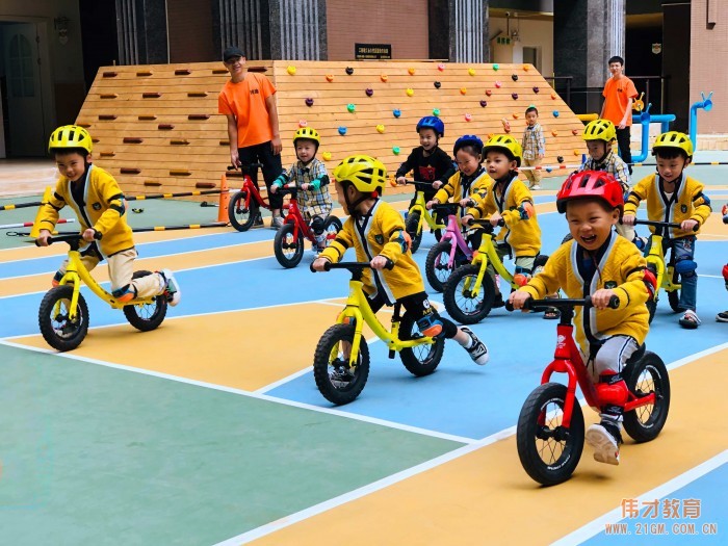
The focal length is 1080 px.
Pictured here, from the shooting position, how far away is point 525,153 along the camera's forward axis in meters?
20.1

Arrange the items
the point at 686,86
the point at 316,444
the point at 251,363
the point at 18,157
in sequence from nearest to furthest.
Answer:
the point at 316,444, the point at 251,363, the point at 18,157, the point at 686,86

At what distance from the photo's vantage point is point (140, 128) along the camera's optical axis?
1991 cm

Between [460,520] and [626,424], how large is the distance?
138 centimetres

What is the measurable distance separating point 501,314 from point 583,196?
4.27 metres

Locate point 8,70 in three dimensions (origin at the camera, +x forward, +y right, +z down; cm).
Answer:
(2736, -896, -512)

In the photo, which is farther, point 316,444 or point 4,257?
point 4,257

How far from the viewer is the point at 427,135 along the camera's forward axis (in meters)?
12.2

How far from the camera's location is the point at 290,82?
62.7 feet

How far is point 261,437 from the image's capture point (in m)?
6.15

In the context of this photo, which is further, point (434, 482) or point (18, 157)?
point (18, 157)

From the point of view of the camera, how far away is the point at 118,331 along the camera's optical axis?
916cm

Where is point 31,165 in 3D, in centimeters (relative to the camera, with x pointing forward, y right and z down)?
(2320, -711, -229)

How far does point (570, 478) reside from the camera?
536 cm

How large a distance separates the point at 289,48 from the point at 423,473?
17.5 meters

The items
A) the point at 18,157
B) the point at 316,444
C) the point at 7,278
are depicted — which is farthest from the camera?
the point at 18,157

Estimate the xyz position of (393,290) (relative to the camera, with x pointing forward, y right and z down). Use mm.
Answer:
(7340, 201, 120)

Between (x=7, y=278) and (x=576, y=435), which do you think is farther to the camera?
(x=7, y=278)

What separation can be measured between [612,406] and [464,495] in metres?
0.93

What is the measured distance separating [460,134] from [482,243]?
12528 mm

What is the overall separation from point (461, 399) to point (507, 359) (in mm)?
1133

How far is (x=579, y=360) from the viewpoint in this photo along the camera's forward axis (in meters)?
5.47

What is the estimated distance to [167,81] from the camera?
66.0 ft
